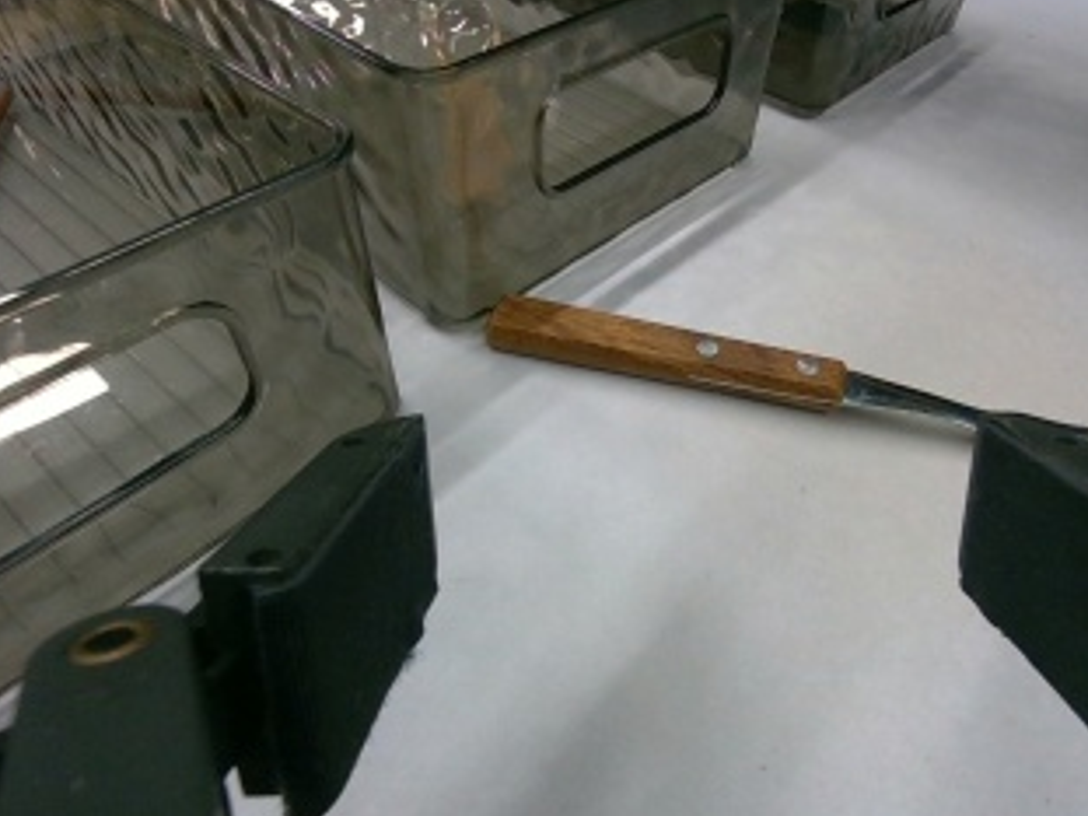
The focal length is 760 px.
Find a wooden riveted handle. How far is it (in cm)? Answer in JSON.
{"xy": [533, 327], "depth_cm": 20.8}
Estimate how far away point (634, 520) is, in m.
0.18
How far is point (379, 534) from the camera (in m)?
0.08
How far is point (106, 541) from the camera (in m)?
0.14
